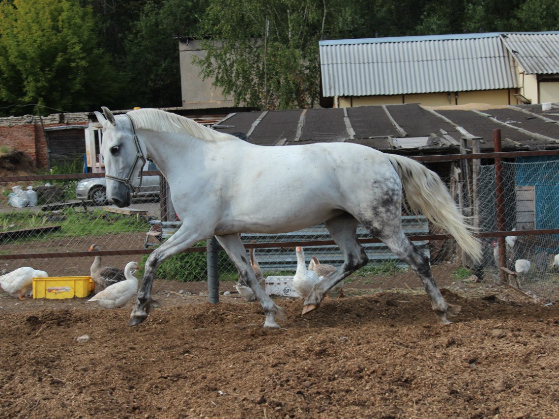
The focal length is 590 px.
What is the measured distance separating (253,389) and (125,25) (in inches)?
1553

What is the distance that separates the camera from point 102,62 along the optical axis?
33.4 metres

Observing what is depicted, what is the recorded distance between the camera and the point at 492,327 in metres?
4.61

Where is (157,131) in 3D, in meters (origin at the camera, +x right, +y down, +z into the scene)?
(-1.08, -0.69, 5.19)

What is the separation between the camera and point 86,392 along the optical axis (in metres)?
3.60

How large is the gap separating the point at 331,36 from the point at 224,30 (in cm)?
652

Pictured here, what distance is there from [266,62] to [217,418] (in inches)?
811

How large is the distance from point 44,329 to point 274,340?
219 centimetres

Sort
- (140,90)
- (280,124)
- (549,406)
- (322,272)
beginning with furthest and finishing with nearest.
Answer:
1. (140,90)
2. (280,124)
3. (322,272)
4. (549,406)

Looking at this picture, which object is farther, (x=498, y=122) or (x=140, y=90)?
(x=140, y=90)

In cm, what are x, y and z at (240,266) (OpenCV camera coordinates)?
(-35, 51, 530)

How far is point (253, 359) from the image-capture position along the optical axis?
4096mm

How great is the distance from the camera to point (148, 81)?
3774 centimetres

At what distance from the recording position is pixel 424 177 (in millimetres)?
5403

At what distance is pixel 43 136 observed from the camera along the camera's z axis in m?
27.1

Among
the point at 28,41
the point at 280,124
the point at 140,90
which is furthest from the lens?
the point at 140,90

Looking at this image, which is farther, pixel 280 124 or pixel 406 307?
pixel 280 124

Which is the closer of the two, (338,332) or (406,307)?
(338,332)

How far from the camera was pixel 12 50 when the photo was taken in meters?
30.9

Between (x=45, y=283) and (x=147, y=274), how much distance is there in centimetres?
353

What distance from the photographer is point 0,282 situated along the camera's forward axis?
25.8 feet

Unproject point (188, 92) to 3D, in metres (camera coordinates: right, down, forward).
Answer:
(-4.81, -6.19, 31.19)

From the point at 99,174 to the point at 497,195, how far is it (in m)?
4.46
